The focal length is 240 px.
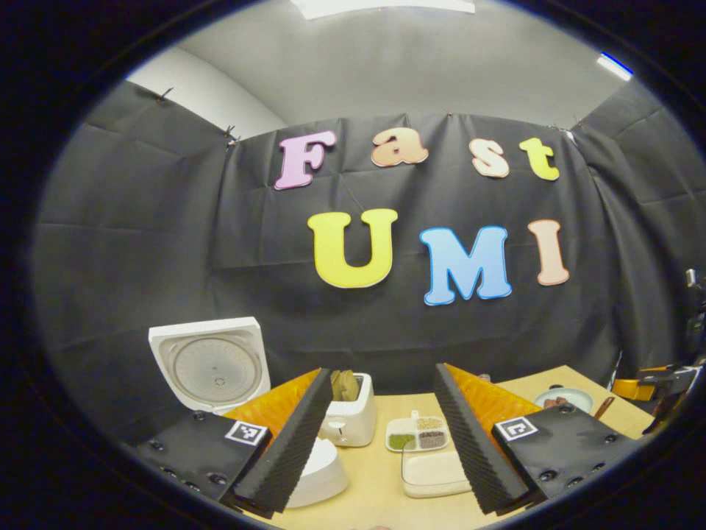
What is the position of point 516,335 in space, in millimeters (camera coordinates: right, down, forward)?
(646, 322, 731)

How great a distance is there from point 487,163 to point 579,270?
0.659 meters

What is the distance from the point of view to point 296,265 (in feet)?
3.055

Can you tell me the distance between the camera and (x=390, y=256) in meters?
0.882

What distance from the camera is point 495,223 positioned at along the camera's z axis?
805 mm

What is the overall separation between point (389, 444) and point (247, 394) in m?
0.405

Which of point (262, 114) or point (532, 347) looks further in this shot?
point (262, 114)

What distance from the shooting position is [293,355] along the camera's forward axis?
899mm

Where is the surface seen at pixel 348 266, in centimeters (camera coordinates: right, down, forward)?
(-1.9, 0.8, 90.2)

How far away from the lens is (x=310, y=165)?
3.193 feet

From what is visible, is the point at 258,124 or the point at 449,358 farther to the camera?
the point at 258,124

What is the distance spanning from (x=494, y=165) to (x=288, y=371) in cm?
136.6

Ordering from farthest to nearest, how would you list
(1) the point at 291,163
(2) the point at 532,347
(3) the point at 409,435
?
(1) the point at 291,163 > (2) the point at 532,347 > (3) the point at 409,435

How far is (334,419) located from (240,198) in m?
1.081

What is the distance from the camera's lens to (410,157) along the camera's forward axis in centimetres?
90.4

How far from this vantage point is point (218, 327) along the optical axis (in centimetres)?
40.7

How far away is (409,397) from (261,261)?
2.809ft

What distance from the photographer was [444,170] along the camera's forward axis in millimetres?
867

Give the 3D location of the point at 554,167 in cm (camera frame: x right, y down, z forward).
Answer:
(89.1, -51.9, 67.6)

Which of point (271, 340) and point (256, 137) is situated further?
point (256, 137)

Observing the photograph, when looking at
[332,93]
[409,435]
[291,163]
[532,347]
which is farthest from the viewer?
[332,93]

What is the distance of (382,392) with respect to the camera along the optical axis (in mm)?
840

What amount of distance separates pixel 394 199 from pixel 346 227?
0.758ft
